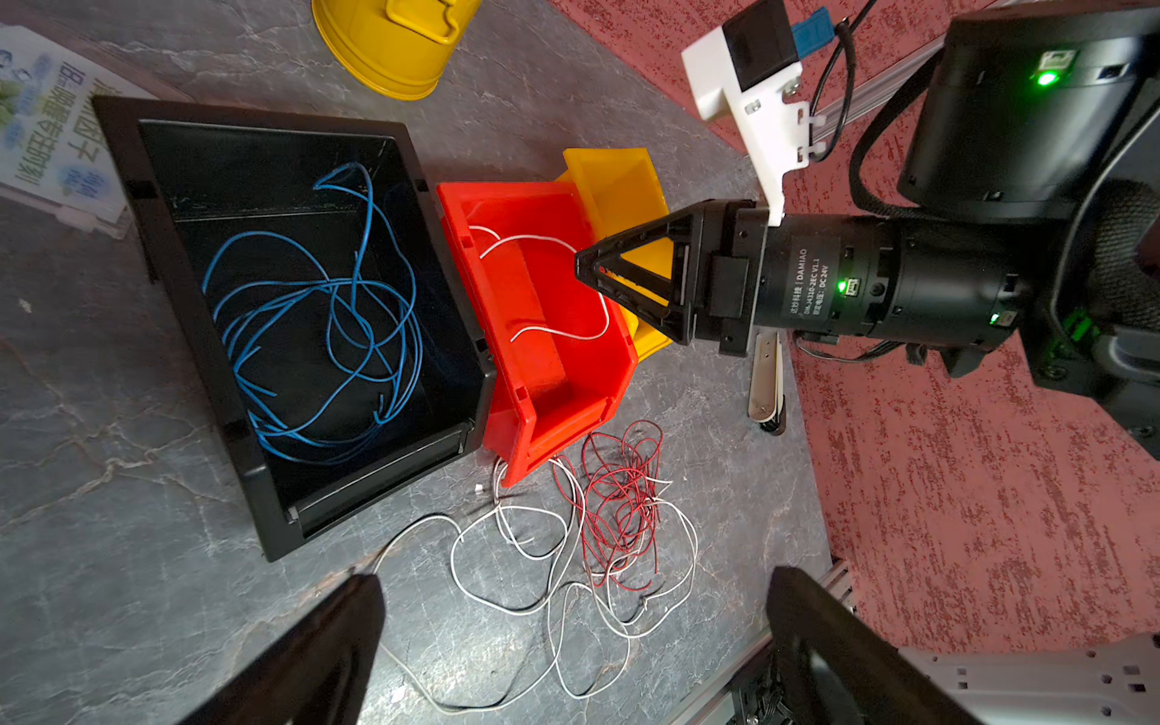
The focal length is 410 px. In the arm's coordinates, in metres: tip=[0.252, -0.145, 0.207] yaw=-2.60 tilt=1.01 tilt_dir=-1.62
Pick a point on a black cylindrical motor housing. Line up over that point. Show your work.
Black cylindrical motor housing: pixel (816, 283)
Where the gripper would land: (349, 538)
Error right in the image ≈ 0.132 m
Error up in the image ≈ 0.111 m
Image right, in the arm's axes = (cos(yaw), sin(yaw)) = (cos(-2.60), sin(-2.60)) = (-0.857, -0.516)
Image up, in the arm's axes = (-sin(yaw), cos(yaw)) = (0.516, -0.857)
Move = error right · image right + error up · image up = 0.132 · (-0.857, -0.516) + 0.111 · (0.516, -0.857) = (-0.056, -0.163) m
Target = tip + move = (0.252, -0.145) + (-0.056, -0.163) = (0.196, -0.308) m
Length of the move = √((-0.056)² + (-0.163)²) = 0.172 m
Already lined up (within 0.02 m)? 0.172 ≥ 0.02, so no
